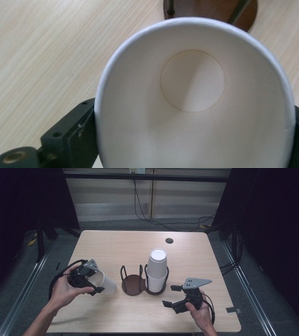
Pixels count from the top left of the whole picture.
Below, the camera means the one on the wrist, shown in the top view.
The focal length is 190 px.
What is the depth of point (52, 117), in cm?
21.5
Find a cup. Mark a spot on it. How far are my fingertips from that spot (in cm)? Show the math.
Where the fingertips would meet: pixel (180, 106), depth ≈ 11.4 cm
Cup: pixel (194, 116), depth ≈ 13.8 cm
Ahead = object depth − fingertip depth = 13.8 − 11.4 = 2.4 cm
Right of the fingertips ≈ 1.3 cm
Down from the fingertips ≈ 0.9 cm
Total distance = √(ahead² + right² + down²) = √(2.4² + 1.3² + 0.9²) = 2.9 cm
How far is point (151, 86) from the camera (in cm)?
12.2
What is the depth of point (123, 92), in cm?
9.1
